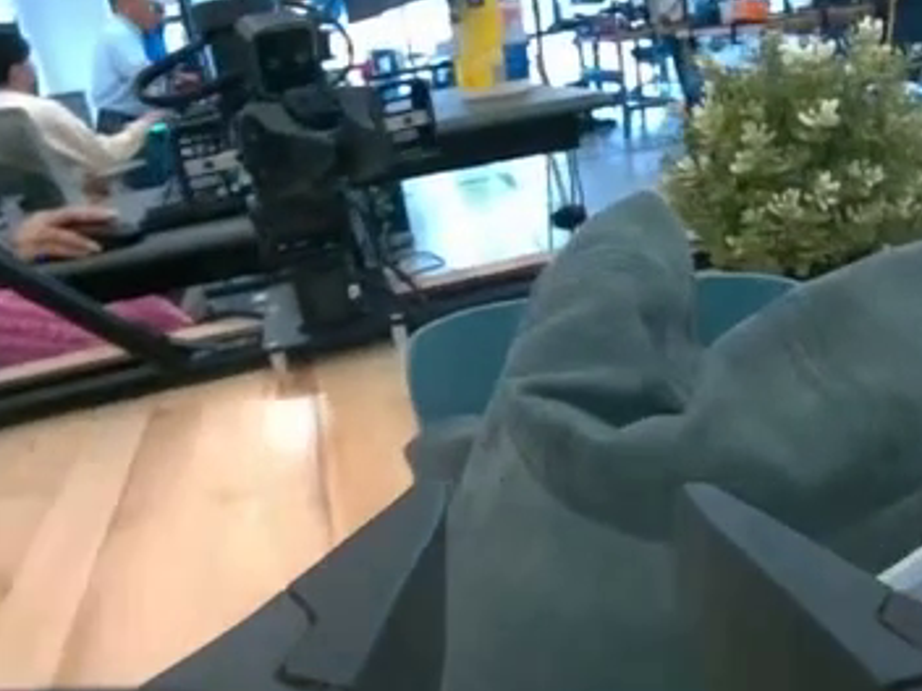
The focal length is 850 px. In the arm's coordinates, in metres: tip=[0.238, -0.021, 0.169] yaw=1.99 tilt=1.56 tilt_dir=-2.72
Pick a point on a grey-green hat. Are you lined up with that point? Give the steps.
Grey-green hat: at (708, 396)
Where the gripper would land if lowered straight down: below the picture
Error right in the picture ≈ 0.044 m
Error up in the picture ≈ 0.126 m
Picture right, in the arm's axes = (cos(yaw), sin(yaw)) = (cos(1.99), sin(1.99)) = (-0.407, 0.913)
Picture up, in the arm's axes = (-sin(yaw), cos(yaw)) = (-0.913, -0.407)
Move = error right × picture right + error up × picture up = 0.044 × (-0.407, 0.913) + 0.126 × (-0.913, -0.407) = (-0.133, -0.011) m
New position = tip + move = (0.238, -0.021) + (-0.133, -0.011) = (0.105, -0.032) m
Distance to move = √((-0.133)² + (-0.011)²) = 0.133 m
Lined up (within 0.02 m)? 0.133 ≥ 0.02, so no
